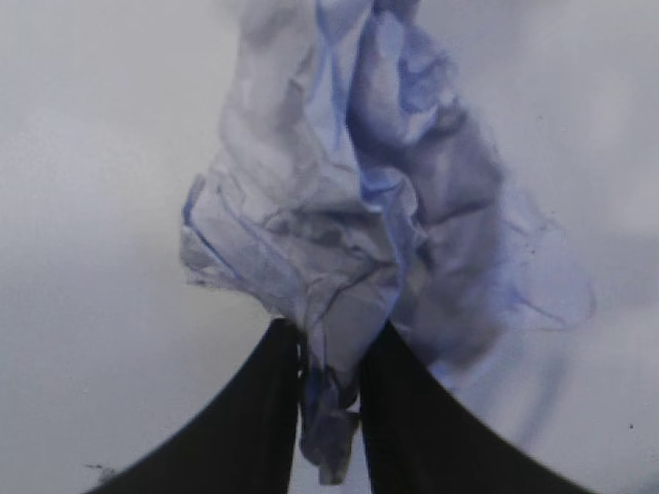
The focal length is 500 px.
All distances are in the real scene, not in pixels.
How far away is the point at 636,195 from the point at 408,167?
0.073 metres

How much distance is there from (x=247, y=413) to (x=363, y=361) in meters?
0.034

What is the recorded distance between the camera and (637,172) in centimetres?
15.0

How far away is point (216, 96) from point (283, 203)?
0.041 m

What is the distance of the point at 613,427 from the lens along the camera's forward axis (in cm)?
15.6

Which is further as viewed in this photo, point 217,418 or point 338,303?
point 338,303

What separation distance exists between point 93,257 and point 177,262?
2.2 cm

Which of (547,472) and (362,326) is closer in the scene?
(547,472)

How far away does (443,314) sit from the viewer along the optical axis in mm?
137

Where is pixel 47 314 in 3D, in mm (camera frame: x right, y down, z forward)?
(-75, 23, 134)

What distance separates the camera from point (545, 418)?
0.153 meters

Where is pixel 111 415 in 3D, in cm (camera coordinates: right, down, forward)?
(-6.0, 5.1, 13.9)

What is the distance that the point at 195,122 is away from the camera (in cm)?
13.4

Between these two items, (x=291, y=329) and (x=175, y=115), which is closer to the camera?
(x=291, y=329)

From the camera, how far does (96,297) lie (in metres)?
0.135

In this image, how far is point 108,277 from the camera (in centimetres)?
13.5

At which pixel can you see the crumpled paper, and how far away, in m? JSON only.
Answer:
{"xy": [340, 206], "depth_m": 0.108}

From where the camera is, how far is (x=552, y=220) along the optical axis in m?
0.148
